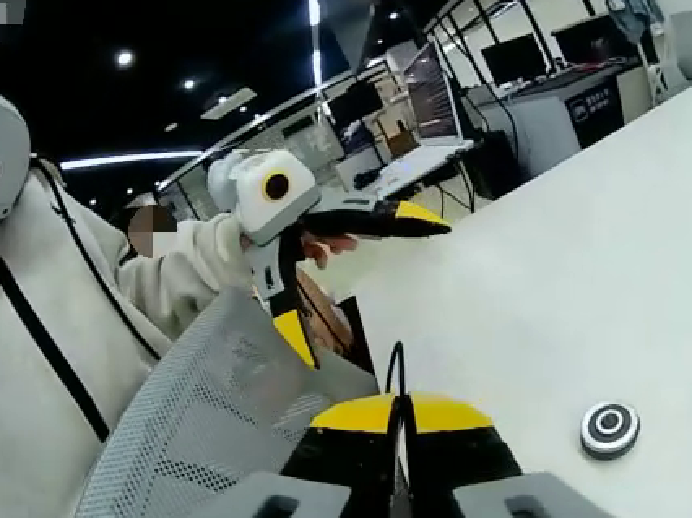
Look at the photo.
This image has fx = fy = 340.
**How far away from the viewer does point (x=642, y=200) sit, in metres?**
Approximately 0.346 metres.

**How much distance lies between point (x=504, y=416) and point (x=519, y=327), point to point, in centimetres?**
Looks like 11.1 centimetres.

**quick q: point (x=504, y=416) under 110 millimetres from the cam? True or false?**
false

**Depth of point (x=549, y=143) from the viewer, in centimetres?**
193.6 centimetres or so.

